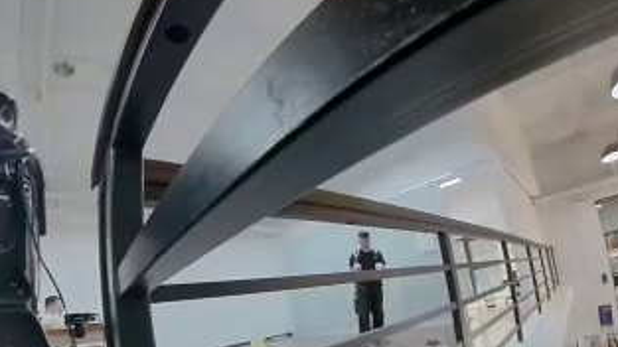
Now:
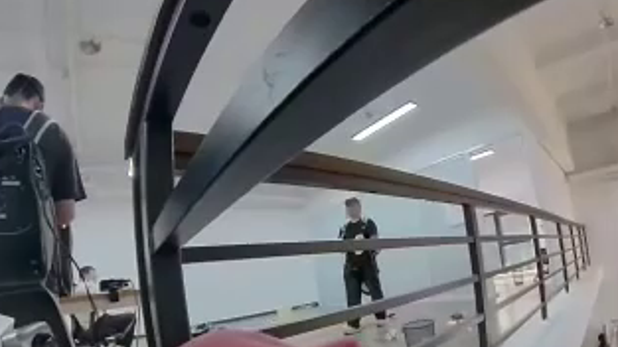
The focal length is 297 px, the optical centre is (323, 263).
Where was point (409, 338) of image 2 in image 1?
out of view
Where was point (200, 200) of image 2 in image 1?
[171, 242]
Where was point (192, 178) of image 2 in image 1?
[162, 216]
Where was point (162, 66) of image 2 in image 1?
[132, 88]
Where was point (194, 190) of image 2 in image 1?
[164, 231]
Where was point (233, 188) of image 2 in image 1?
[212, 230]
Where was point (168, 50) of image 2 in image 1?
[139, 72]
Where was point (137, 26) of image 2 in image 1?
[112, 51]
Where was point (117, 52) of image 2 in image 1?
[89, 75]
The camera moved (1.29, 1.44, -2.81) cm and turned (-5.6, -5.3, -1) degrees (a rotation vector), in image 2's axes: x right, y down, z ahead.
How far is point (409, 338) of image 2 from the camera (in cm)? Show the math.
Same point in image 1: out of view, so can't triangulate
Estimated depth ≈ 195.9 cm
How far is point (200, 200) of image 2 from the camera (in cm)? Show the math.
Same point in image 1: (171, 242)
Lens distortion: too large to triangulate
Estimated depth ≈ 19.0 cm
